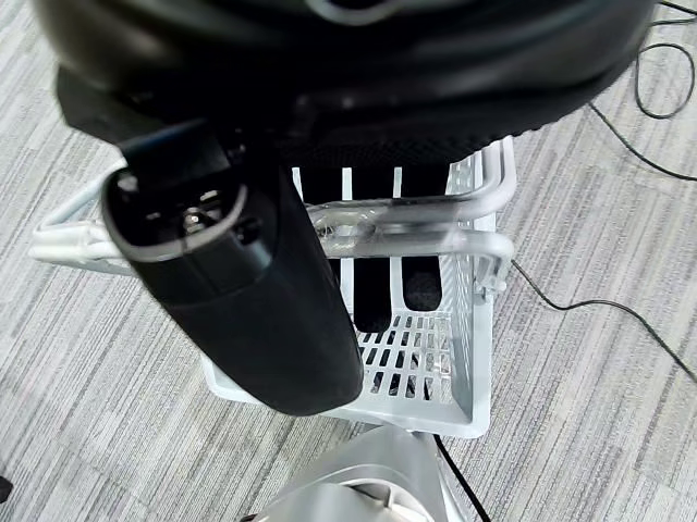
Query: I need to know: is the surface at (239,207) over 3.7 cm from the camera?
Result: Yes
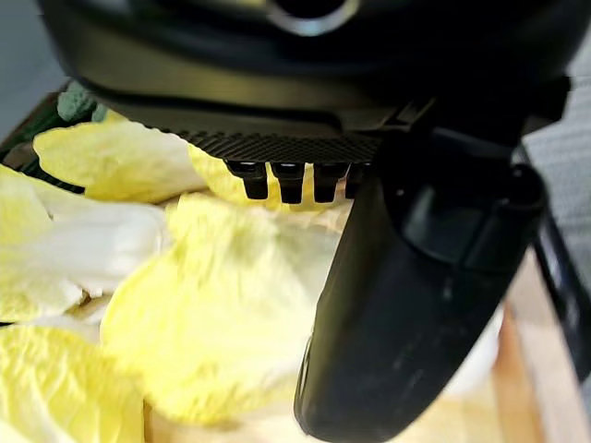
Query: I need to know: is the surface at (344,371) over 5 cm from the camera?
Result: Yes
